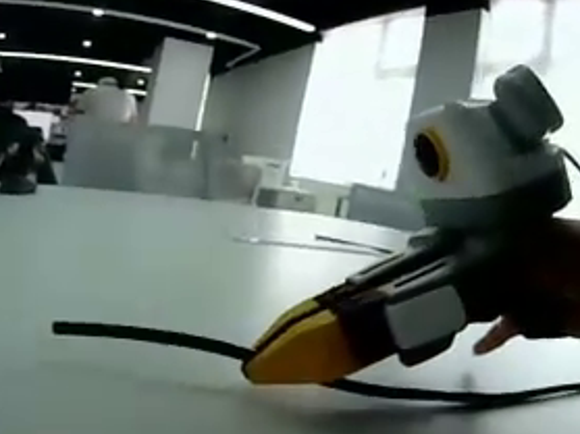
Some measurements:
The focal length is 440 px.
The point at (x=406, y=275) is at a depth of 21.7 cm.
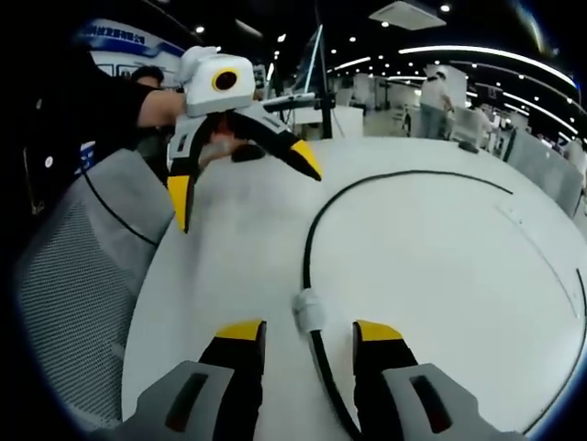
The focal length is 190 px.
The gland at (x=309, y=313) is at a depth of 12.8 cm.
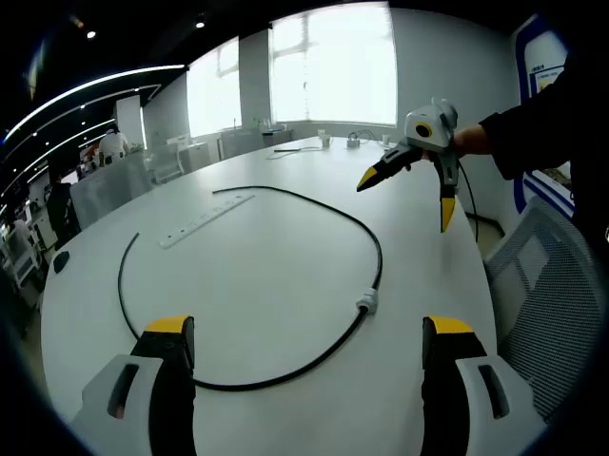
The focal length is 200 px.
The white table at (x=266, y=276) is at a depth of 28.2 cm.
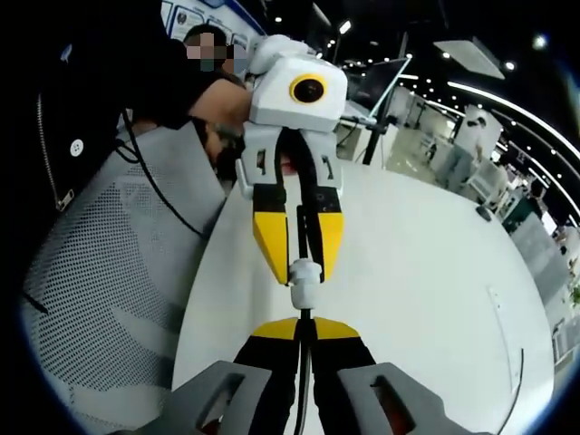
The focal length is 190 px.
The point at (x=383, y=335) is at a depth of 19.4 cm.
